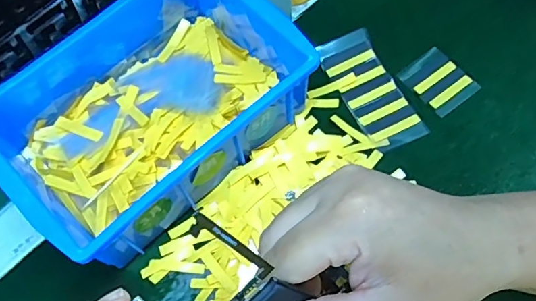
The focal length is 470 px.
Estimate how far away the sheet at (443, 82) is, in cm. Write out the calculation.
Edge pixels: (413, 61), (461, 104)
Actual size: about 5.0 cm
Apparent size = sqrt((461 - 413)^2 + (104 - 61)^2) = 64 px
Depth = focal length * actual size / apparent size = 470 * 5.0 / 64 = 36.7 cm
